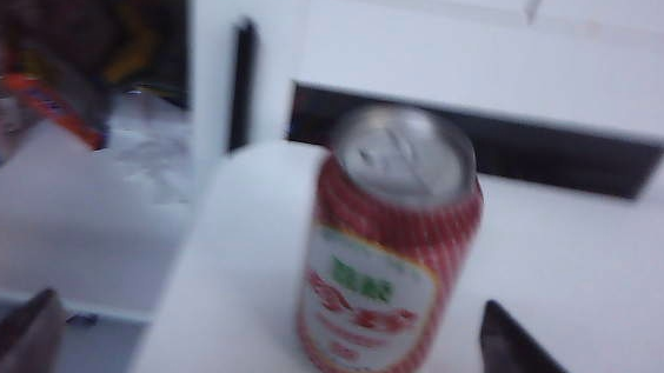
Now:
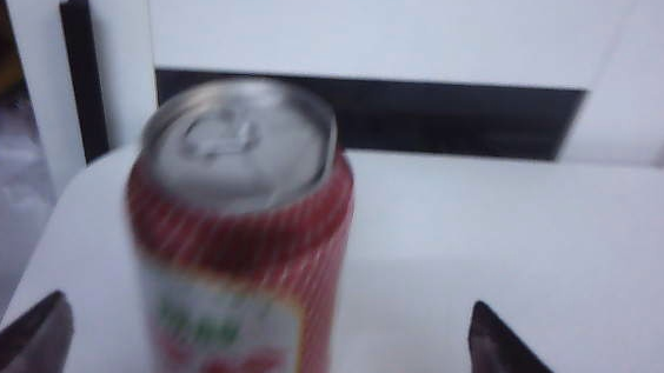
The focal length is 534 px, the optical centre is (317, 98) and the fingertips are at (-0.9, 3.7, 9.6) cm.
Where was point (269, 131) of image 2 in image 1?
[423, 152]
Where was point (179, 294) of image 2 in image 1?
[349, 258]
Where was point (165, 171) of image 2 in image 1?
[350, 167]
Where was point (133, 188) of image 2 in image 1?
[324, 176]
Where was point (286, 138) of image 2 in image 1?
[436, 159]
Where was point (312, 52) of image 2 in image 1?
[428, 85]
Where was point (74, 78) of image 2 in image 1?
[236, 85]
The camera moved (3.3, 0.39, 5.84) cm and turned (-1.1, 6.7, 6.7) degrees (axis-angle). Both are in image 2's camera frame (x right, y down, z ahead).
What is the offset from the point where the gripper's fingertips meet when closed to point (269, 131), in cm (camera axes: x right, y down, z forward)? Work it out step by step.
Same point in image 1: (423, 152)
Lens distortion: small
With the camera's turn undone = (423, 152) rotated by (1.1, -6.7, -6.7) degrees = (364, 132)
Shift in x = 364 − 269 = 95 px
Pixels from centre = 364 − 317 = 47 px
Depth = (focal length × move right − pixels from centre × move ahead) / shift = (534 × 3.3 − 47 × 5.84) / 95 = (1762.2 − 274.48) / 95 = 1487.72 / 95 = 15.7 cm
Right of the camera = (x − centre x) × depth / focal length = (269 − 317) × 15.7 / 534 = -1.4 cm
Down from the camera = (y − centre y) × depth / focal length = (131 − 98) × 15.7 / 534 = 1.0 cm
From the fingertips = (right, down, depth) − fingertips = (-1.4, 1.0, 15.7) − (-0.9, 3.7, 9.6) = (-0.5, -2.7, 6.1) cm
Between the fingers? no
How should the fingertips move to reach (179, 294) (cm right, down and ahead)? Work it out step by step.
Same point in image 1: (349, 258)
Lens distortion: small
With the camera's turn undone = (349, 258) rotated by (1.1, -6.7, -6.7) degrees = (304, 245)
Shift in x = 304 − 179 = 125 px
Pixels from centre = 304 − 317 = -13 px
Depth = (focal length × move right − pixels from centre × move ahead) / shift = (534 × 3.3 − (-13) × 5.84) / 125 = (1762.2 − (-75.92)) / 125 = 1838.12 / 125 = 14.7 cm
Right of the camera = (x − centre x) × depth / focal length = (179 − 317) × 14.7 / 534 = -3.8 cm
Down from the camera = (y − centre y) × depth / focal length = (294 − 98) × 14.7 / 534 = 5.4 cm
From the fingertips = (right, down, depth) − fingertips = (-3.8, 5.4, 14.7) − (-0.9, 3.7, 9.6) = (-2.9, 1.7, 5.1) cm
Between the fingers? no
